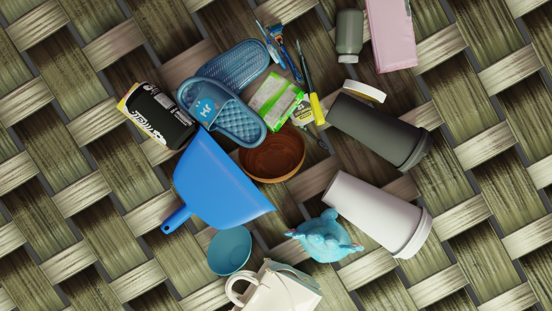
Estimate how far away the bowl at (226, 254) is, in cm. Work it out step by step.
Edges: (228, 228), (228, 275)
Actual size parallel to the image plane ≈ 10.9 cm
Size in pixels = 275 − 228 = 47 px
Focal length ≈ 400 px
Distance = focal length × actual size / size in pixels = 400 × 10.9 / 47 = 92.8 cm
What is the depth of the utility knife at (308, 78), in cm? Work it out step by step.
Edges: (296, 39), (322, 125)
Actual size parallel to the image plane ≈ 19.8 cm
Size in pixels = √((322 − 296)² + (125 − 39)²) = 90 px
Distance = focal length × actual size / size in pixels = 400 × 19.8 / 90 = 88.0 cm
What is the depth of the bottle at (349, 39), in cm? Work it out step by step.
Edges: (350, 8), (348, 63)
Actual size parallel to the image plane ≈ 12.0 cm
Size in pixels = √((350 − 348)² + (63 − 8)²) = 55 px
Distance = focal length × actual size / size in pixels = 400 × 12.0 / 55 = 87.3 cm
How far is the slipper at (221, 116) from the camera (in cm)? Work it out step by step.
Edges: (185, 80), (259, 145)
Actual size parallel to the image plane ≈ 20.9 cm
Size in pixels = √((259 − 185)² + (145 − 80)²) = 98 px
Distance = focal length × actual size / size in pixels = 400 × 20.9 / 98 = 85.3 cm
